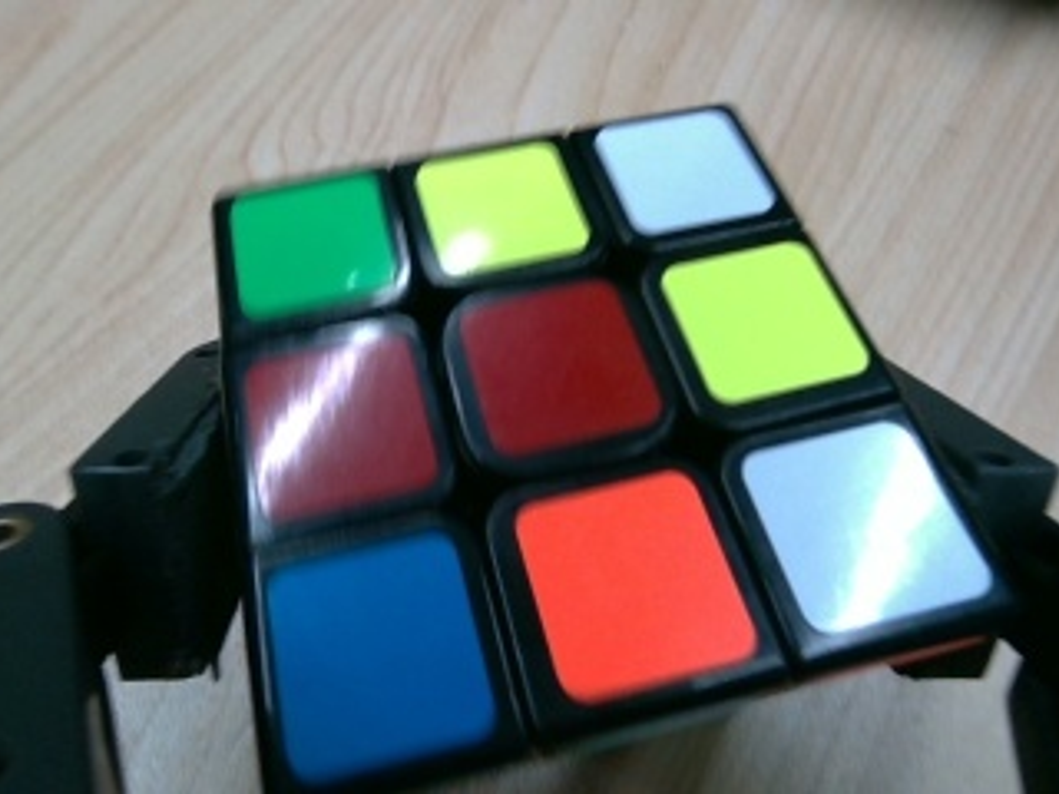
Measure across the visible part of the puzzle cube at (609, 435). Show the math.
True span: about 6.4 cm
Edge pixels: (239, 503), (893, 383)
Apparent span = sqrt((893 - 239)^2 + (503 - 383)^2) = 665 px
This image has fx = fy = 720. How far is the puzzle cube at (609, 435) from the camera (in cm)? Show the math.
Depth = focal length * true span / apparent span = 720 * 6.4 / 665 = 6.9 cm
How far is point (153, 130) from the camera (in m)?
0.158
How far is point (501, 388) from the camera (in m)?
0.070
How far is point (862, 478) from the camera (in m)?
0.066
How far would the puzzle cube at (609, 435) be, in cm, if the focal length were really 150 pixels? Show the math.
Depth = focal length * true span / apparent span = 150 * 6.4 / 665 = 1.4 cm
